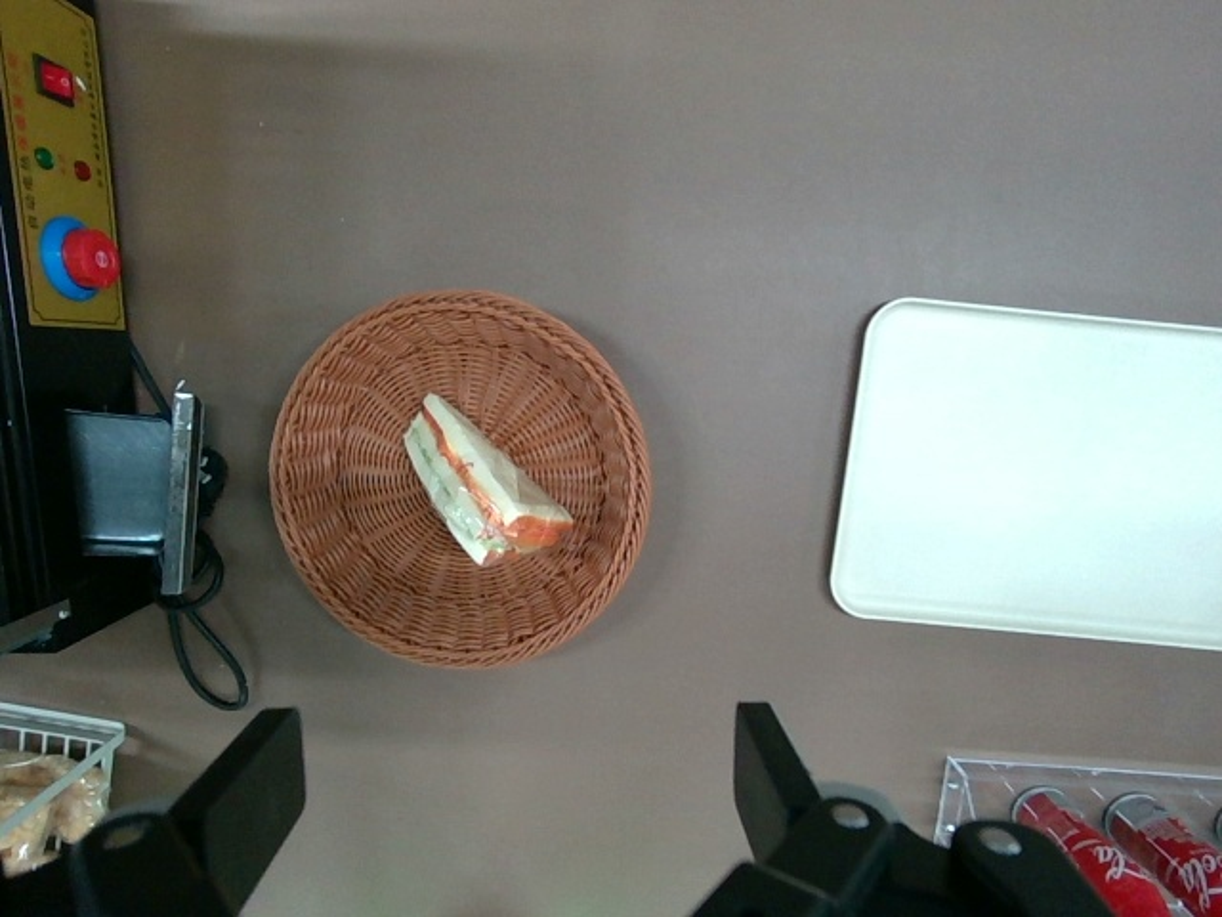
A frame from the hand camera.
Q1. Which is horizontally closer to the image's left edge, the sandwich or the red button at (90, 260)?
A. the sandwich B. the red button
A1. B. the red button

Q2. Which way could the sandwich slide in the image and risk hitting the red button at (90, 260), right or left?
A. right B. left
A2. B. left

Q3. Which side edge, left or right, could the cream tray at (1041, 469) reach with the shorter sideways trip?
A. left B. right
A3. B. right

